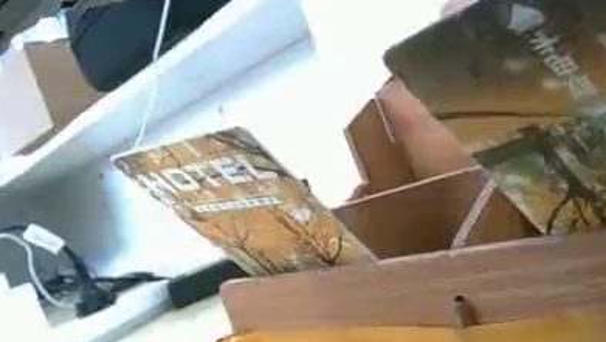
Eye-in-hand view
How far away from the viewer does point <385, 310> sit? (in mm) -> About 149 millimetres.
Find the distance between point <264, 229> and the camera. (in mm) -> About 169 millimetres.
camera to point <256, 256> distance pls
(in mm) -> About 183 millimetres.
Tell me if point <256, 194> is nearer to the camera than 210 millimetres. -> Yes.
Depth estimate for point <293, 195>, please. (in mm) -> About 149 millimetres.
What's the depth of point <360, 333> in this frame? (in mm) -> About 157 millimetres.
